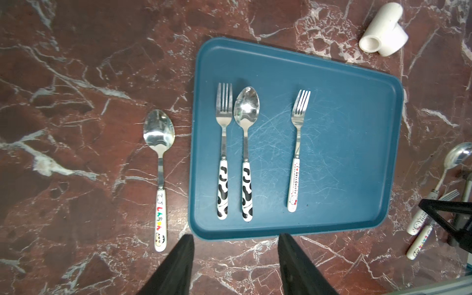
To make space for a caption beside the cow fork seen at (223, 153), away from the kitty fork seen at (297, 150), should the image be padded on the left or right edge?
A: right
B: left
B: left
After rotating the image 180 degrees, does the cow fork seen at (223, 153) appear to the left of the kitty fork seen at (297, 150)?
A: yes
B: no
B: no
